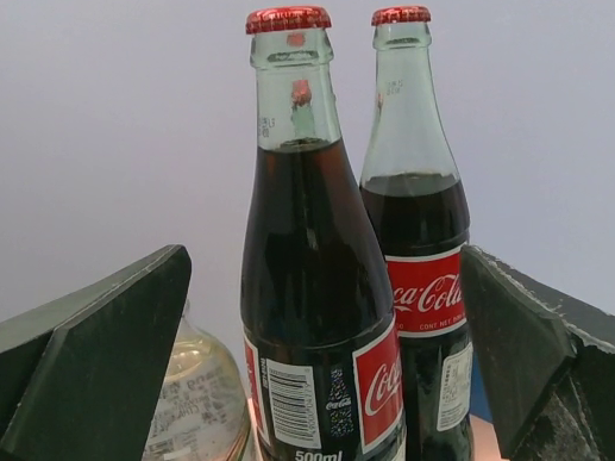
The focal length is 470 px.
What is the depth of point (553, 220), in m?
0.572
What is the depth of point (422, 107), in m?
0.225
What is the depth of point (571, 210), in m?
0.569
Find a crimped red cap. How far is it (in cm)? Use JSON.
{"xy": [288, 18], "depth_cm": 14.5}
